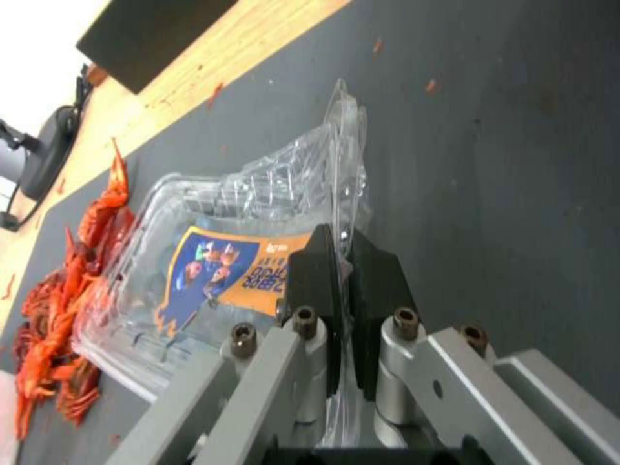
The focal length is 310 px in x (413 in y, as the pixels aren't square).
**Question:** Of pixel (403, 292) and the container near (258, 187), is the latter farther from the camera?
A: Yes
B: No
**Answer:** A

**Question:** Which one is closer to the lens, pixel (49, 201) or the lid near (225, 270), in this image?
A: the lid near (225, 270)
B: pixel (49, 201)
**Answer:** A

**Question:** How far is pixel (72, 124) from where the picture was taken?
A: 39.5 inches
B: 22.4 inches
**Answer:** B

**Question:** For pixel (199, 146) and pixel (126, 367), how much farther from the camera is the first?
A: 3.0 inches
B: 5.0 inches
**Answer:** A

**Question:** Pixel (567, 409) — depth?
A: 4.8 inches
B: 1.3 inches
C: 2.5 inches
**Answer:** C

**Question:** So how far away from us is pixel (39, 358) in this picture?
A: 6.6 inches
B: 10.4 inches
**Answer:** B

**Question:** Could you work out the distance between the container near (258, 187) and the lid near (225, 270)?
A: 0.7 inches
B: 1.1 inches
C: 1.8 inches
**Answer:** C

